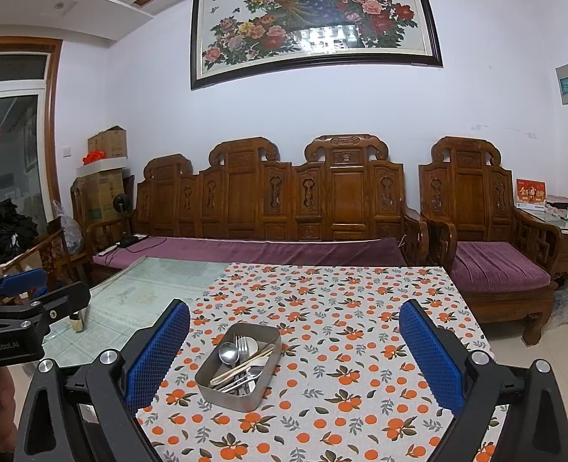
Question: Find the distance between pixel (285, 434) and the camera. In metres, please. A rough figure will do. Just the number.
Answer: 0.3

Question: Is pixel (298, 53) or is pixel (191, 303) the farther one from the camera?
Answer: pixel (298, 53)

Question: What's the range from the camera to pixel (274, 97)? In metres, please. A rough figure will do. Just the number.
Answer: 1.6

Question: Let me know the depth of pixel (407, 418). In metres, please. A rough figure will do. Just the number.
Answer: 0.3

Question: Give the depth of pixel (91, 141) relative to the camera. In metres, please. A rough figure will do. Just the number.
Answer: 1.9

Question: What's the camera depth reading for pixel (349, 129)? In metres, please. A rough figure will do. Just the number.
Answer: 1.5

